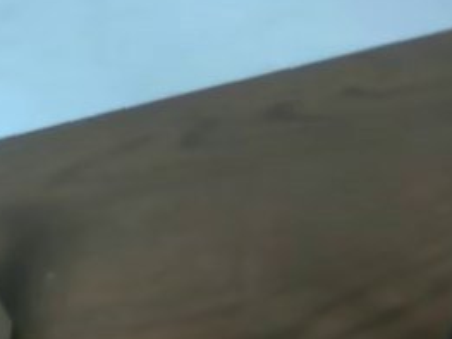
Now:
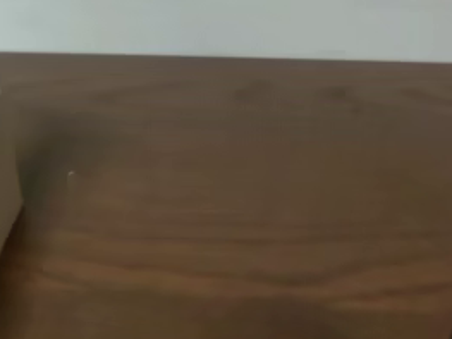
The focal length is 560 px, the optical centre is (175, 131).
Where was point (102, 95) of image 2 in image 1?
[59, 176]
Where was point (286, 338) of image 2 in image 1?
out of view
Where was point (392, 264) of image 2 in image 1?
[361, 294]
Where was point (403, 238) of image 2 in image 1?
[365, 262]
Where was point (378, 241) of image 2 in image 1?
[344, 272]
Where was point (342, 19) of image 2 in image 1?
[266, 38]
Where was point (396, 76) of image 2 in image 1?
[329, 78]
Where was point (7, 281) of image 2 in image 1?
out of view
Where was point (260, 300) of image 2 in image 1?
out of view
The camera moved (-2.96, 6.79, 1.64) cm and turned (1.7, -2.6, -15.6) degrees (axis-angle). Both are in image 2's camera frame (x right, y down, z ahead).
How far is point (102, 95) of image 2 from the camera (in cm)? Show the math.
Match in image 1: (59, 176)
Lens distortion: small
Corrected for the turn = (59, 176) rotated by (-1.7, 2.6, 15.6) degrees = (75, 163)
Shift in y = 163 - 95 = 68 px
Pixels from centre = 163 - 131 = 32 px
Depth = (focal length * move down - pixels from centre * move ahead) / shift = (560 * 6.79 - 32 * 1.64) / 68 = (3802.4 - 52.48) / 68 = 3749.92 / 68 = 55.1 cm
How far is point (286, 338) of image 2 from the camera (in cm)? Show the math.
Match in image 1: out of view, so can't triangulate
Depth by eye ~ 29.7 cm
